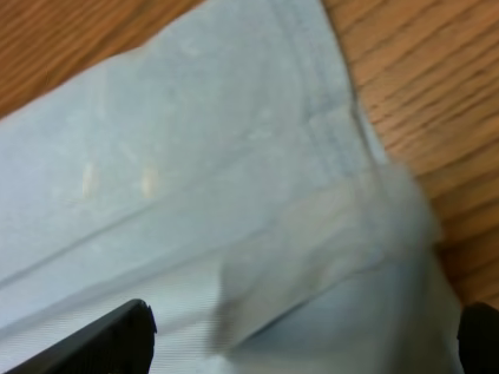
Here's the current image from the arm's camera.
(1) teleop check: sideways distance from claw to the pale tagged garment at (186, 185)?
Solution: 4.9 centimetres left
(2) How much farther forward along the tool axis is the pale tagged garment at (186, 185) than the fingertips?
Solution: about 7.0 centimetres
